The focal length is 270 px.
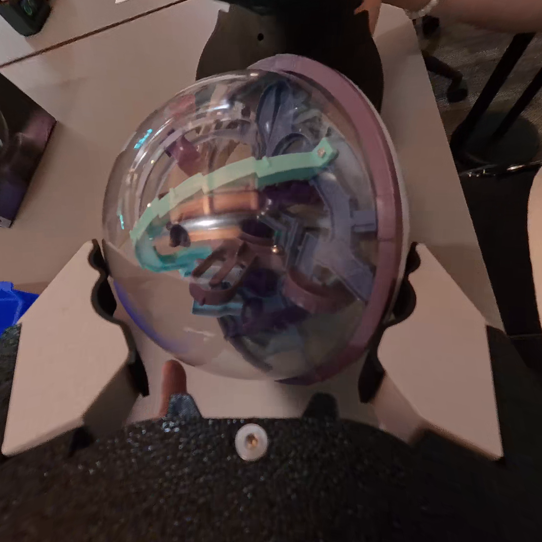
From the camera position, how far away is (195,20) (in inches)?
13.73

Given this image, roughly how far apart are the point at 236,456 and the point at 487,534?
3.9 cm

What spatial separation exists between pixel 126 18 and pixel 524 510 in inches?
24.47

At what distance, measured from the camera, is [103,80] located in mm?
359

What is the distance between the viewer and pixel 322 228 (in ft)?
0.319

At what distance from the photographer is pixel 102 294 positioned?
90 millimetres

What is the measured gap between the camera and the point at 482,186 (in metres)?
0.319

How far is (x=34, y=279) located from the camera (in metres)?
0.287

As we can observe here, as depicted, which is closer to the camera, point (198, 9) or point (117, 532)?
point (117, 532)

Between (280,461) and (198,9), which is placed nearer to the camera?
(280,461)

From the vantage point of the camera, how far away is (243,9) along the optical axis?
0.472ft

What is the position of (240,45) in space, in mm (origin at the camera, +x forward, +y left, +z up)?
(153, 18, 136)

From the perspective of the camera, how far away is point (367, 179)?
3.84 inches

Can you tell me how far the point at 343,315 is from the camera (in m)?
0.102

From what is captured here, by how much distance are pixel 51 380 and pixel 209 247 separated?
57mm

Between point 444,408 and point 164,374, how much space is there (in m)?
0.209

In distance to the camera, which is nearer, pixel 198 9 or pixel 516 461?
pixel 516 461

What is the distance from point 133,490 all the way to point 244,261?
0.067 metres

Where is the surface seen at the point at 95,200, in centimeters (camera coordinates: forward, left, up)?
(29.9, 20.5, 8.3)

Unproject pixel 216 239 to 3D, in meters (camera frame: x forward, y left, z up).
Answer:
(0.096, 0.020, 0.012)

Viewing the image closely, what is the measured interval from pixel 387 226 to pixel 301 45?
0.127 m
